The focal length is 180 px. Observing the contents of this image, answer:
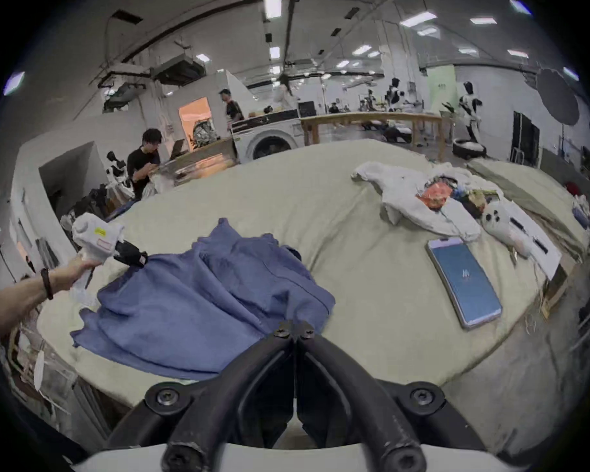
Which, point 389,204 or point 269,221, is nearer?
point 389,204

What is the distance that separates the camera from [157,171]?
146.0 cm

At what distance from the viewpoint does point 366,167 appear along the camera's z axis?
47.7 cm

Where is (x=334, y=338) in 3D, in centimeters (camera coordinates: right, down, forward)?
(4.4, 11.4, 18.3)

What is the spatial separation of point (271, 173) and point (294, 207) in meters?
0.332

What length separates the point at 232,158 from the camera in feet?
5.533

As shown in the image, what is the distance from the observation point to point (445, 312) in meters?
0.163

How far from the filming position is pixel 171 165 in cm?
149.9

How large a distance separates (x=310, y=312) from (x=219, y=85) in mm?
7012

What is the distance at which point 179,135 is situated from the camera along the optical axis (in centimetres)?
497.9

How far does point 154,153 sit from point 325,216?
210.5cm

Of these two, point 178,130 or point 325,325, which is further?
point 178,130

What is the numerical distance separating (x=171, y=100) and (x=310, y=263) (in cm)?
760.0

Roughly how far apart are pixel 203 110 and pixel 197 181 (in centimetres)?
608.7

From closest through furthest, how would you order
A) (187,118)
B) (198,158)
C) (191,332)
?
(191,332), (198,158), (187,118)

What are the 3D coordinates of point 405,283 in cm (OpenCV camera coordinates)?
(14.8, 6.2, 21.2)

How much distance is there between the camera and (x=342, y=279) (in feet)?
0.795

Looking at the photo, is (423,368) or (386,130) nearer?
(423,368)

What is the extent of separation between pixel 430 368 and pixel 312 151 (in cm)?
94.7

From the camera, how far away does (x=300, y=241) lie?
32.2 cm

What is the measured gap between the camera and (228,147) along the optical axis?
1533 millimetres

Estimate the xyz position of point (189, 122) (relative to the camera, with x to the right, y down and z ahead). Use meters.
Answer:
(-3.656, -3.975, 4.959)

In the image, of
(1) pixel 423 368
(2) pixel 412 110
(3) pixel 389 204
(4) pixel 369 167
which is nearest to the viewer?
(1) pixel 423 368
